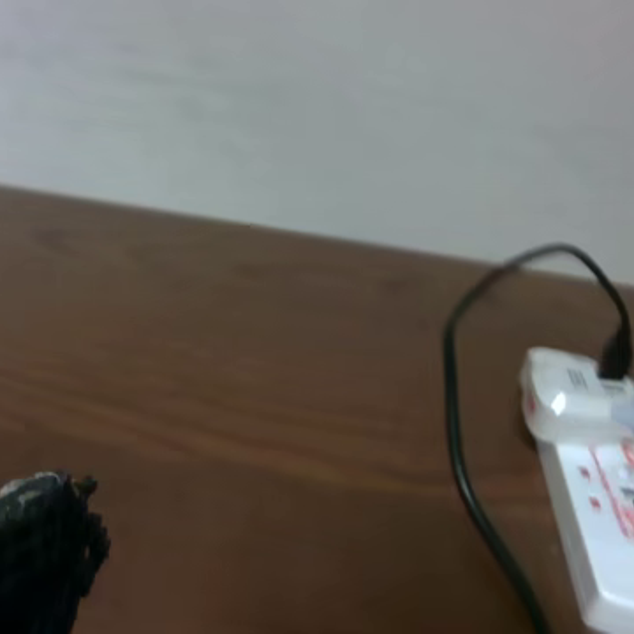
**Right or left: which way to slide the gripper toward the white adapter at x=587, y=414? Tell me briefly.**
Easy: right.

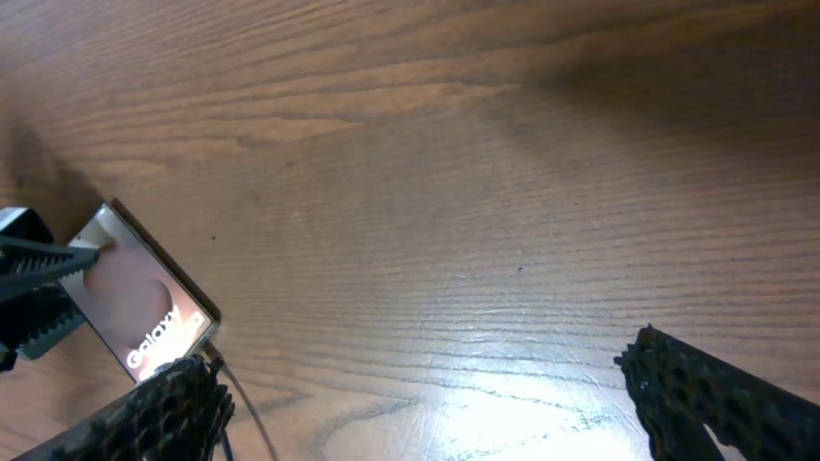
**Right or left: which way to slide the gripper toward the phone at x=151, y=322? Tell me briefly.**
Easy: left.

